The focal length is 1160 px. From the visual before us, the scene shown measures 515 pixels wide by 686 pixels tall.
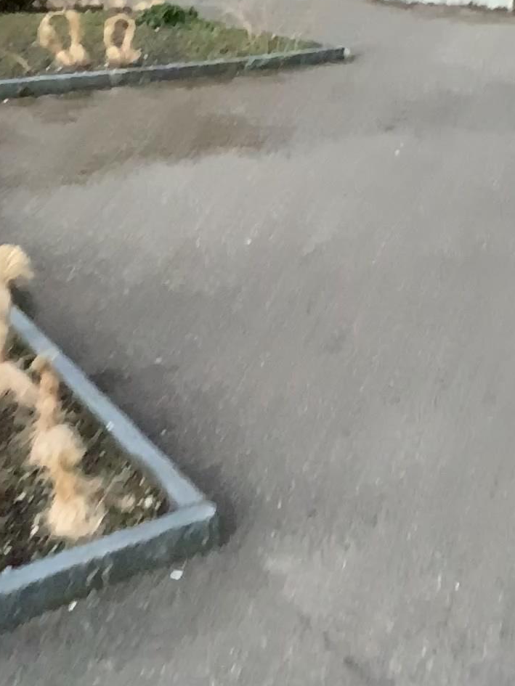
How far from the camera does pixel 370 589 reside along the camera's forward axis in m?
2.42

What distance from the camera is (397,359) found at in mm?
3429

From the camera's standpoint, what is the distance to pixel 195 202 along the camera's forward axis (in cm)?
489

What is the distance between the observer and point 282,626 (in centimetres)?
234

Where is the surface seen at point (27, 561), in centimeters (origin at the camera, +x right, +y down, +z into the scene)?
(-47, 44, 246)

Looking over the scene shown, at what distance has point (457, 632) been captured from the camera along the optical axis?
7.45 feet

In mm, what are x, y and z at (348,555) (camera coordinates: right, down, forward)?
(198, 457, 2530)

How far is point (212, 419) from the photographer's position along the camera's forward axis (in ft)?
10.3

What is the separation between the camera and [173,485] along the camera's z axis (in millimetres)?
2738

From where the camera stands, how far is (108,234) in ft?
15.0

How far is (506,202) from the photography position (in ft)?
15.4

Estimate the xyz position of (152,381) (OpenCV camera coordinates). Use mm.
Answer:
(-298, 108, 3355)
